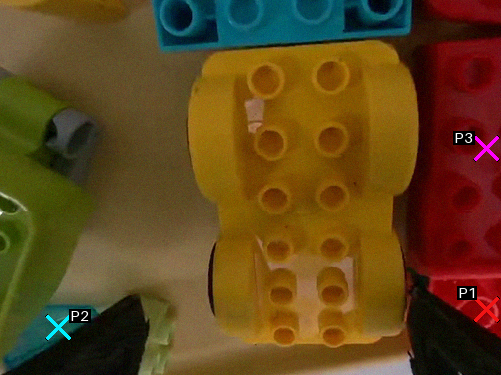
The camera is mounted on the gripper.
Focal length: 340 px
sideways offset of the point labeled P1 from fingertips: Right: 6.5 cm
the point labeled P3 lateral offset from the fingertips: Right: 5.5 cm
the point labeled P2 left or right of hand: Left
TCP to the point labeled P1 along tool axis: 0.7 cm
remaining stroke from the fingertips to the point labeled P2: 3.1 cm
